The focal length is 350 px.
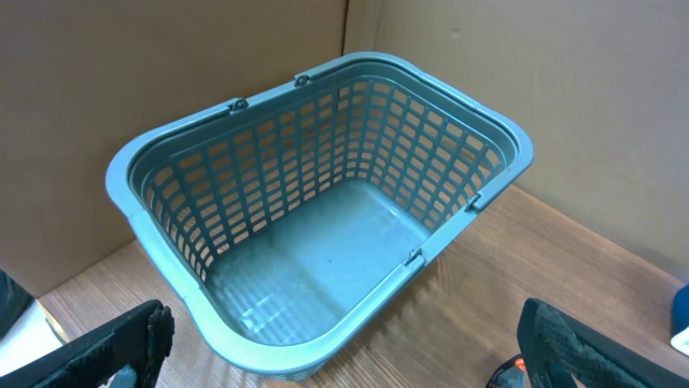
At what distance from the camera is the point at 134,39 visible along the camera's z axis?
1.393 feet

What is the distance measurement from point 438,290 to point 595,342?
56.0cm

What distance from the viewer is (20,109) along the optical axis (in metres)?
0.372

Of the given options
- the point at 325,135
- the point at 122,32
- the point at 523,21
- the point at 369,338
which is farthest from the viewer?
the point at 523,21

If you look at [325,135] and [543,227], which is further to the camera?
[543,227]

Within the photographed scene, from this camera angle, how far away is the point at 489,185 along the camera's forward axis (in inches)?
14.65

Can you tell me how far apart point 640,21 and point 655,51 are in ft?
0.171

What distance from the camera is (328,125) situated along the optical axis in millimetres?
570

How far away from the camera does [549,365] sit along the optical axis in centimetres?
8.2

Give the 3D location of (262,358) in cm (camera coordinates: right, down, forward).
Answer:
(-5.7, 11.2, 23.9)

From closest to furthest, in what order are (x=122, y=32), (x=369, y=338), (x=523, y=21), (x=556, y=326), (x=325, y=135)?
(x=556, y=326)
(x=122, y=32)
(x=369, y=338)
(x=325, y=135)
(x=523, y=21)

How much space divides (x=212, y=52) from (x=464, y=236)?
550 millimetres

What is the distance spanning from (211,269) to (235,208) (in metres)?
0.106

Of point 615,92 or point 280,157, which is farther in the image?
point 615,92

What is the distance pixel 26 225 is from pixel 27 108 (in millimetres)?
165

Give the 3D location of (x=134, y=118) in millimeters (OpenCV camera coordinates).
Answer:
(-295, -108, 484)

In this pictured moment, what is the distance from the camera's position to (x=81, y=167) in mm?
461

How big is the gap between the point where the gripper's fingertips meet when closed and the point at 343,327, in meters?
0.174

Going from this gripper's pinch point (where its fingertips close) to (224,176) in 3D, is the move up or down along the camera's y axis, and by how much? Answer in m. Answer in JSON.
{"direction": "up", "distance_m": 0.059}

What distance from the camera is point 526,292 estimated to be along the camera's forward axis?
0.614 meters

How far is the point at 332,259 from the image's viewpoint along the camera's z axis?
0.589m

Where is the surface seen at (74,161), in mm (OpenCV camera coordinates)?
(-353, -44, 450)

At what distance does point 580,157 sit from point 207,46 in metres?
0.705

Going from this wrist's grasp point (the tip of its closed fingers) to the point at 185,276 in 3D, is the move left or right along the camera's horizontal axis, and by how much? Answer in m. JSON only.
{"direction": "left", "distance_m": 0.123}

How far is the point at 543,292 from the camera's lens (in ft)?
2.027

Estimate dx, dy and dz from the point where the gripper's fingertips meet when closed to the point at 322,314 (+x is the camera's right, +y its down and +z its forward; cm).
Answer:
(-3.4, 14.7, 43.3)

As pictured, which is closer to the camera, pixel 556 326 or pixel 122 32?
pixel 556 326
